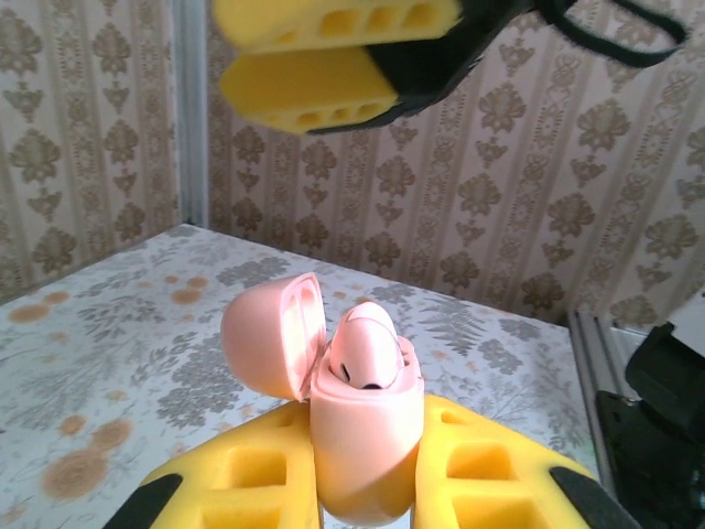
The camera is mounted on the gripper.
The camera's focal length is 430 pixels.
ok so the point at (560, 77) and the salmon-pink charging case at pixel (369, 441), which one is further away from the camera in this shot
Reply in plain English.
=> Comparing how far the point at (560, 77) and the salmon-pink charging case at pixel (369, 441) are from the camera, the farther is the point at (560, 77).
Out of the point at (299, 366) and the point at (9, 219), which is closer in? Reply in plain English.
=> In the comparison between the point at (299, 366) and the point at (9, 219), the closer to the camera is the point at (299, 366).
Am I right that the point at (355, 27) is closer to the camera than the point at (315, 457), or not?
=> no
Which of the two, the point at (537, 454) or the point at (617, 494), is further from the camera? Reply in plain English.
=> Of the point at (537, 454) and the point at (617, 494), the one sitting further away is the point at (617, 494).
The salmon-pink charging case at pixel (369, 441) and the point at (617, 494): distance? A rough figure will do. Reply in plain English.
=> A string stretched from the salmon-pink charging case at pixel (369, 441) to the point at (617, 494) would measure 45cm.
